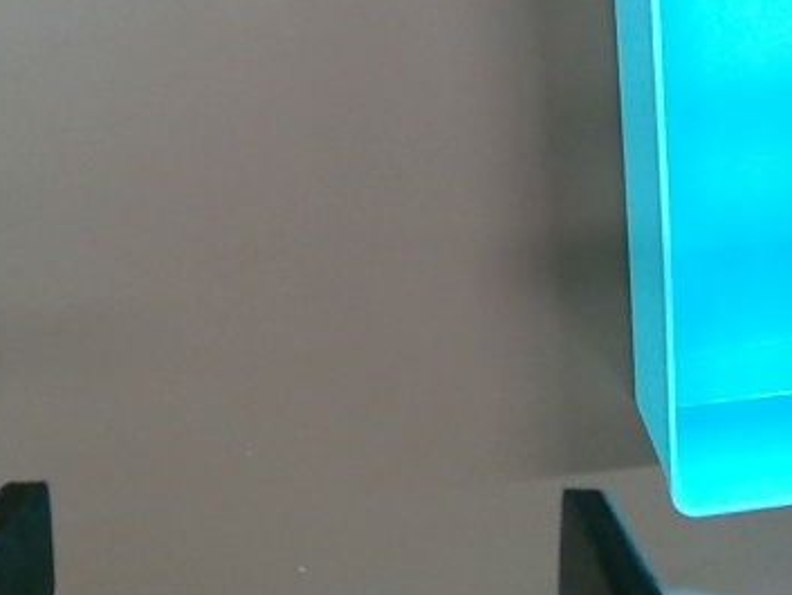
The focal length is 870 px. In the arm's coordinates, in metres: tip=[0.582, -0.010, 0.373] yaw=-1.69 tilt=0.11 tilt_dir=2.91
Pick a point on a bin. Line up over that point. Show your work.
Bin: at (651, 214)
Spot straight below the gripper: (354, 152)
Error right in the picture ≈ 0.160 m
Error up in the picture ≈ -0.021 m
Picture right, in the arm's axes = (cos(yaw), sin(yaw)) = (cos(-1.69), sin(-1.69)) = (-0.119, -0.993)
Picture up, in the arm's axes = (-sin(yaw), cos(yaw)) = (0.993, -0.119)
Move = error right * picture right + error up * picture up = 0.160 * (-0.119, -0.993) + (-0.021) * (0.993, -0.119) = (-0.040, -0.156) m
New position = tip + move = (0.582, -0.010) + (-0.040, -0.156) = (0.542, -0.166) m
Distance to move = sqrt((-0.040)^2 + (-0.156)^2) = 0.161 m
Lined up before the move (within 0.02 m)? 0.161 >= 0.02, so no
